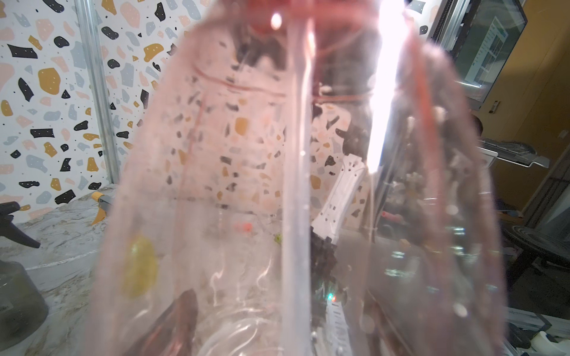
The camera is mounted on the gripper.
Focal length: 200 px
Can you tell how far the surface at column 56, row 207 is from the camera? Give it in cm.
61.9 cm
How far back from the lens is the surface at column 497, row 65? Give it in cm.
56.6 cm
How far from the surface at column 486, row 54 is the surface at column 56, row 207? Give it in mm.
1310 mm
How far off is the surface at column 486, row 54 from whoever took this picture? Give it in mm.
525 mm
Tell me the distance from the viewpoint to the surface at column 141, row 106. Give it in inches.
27.3 in
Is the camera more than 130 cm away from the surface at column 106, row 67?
Nope
